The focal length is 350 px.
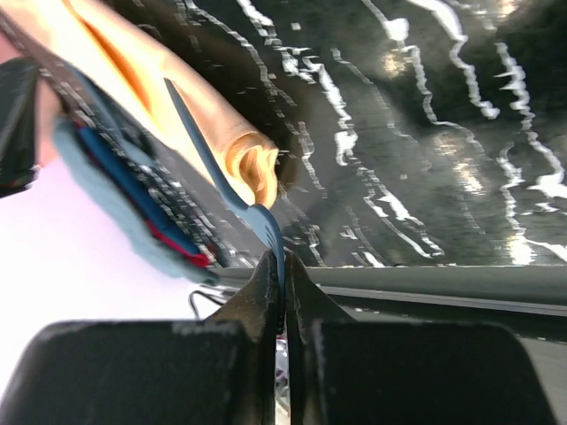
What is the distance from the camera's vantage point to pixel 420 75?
0.374 ft

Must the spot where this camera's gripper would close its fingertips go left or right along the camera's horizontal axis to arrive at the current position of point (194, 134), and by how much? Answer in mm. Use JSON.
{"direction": "left", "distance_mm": 48}

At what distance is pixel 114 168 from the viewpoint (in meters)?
0.507

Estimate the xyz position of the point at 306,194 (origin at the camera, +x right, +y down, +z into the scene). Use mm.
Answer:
(12, -13, 215)

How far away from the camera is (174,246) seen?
53.1 cm

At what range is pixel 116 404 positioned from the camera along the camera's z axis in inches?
1.17

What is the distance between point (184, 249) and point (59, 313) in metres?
0.375

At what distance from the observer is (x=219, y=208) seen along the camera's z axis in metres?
0.351

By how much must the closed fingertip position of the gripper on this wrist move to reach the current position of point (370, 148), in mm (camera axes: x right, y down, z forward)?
(38, -49, 2)

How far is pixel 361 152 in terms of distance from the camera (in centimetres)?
15.7

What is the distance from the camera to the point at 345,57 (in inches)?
5.08

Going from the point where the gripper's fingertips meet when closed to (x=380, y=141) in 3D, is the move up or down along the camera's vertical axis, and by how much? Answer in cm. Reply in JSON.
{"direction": "up", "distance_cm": 5.1}

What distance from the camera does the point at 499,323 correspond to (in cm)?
17.1

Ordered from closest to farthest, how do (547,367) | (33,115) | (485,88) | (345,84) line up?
(485,88) < (345,84) < (547,367) < (33,115)

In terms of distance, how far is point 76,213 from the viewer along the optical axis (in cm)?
72.8

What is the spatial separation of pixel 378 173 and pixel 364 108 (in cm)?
3.2

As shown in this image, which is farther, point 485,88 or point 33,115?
point 33,115

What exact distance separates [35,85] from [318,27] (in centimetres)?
21.8

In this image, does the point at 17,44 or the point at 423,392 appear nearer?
the point at 423,392

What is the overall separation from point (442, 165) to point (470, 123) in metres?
0.022

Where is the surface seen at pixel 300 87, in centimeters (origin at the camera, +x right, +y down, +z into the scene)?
(0.6, -5.8, 15.6)

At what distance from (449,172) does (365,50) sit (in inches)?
2.15

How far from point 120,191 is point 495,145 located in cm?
50.4

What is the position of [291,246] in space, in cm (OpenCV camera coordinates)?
(0.4, 2.5, 28.7)

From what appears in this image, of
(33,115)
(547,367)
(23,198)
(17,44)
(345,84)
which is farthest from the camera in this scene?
(23,198)

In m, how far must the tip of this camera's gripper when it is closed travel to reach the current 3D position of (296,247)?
0.134

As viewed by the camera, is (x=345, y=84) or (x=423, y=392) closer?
(x=423, y=392)
